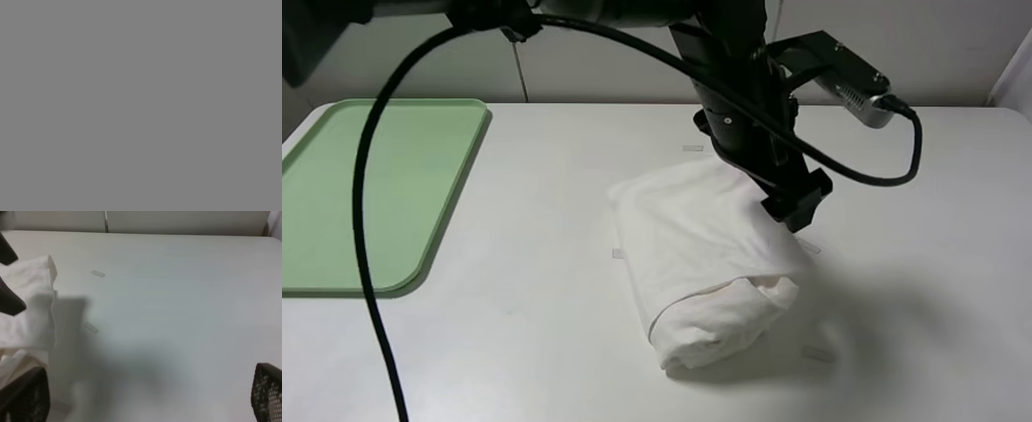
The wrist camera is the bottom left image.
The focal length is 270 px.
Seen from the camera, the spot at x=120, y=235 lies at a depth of 26.1 inches.
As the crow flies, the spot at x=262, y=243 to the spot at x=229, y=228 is 3.6 inches.
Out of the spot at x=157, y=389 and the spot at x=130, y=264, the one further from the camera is the spot at x=130, y=264.
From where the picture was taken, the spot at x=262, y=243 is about 25.4 inches away.
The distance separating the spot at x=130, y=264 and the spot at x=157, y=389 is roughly 12.5 inches.
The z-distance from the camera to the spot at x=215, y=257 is 24.0 inches.
